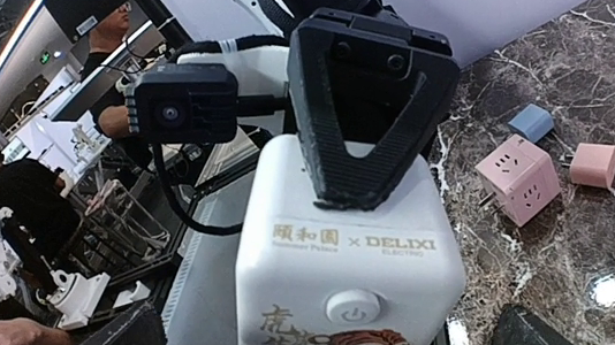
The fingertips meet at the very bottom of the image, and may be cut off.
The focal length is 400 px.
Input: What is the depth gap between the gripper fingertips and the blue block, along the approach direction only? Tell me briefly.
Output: Approx. 32.4 centimetres.
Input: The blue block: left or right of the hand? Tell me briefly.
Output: My answer: right.
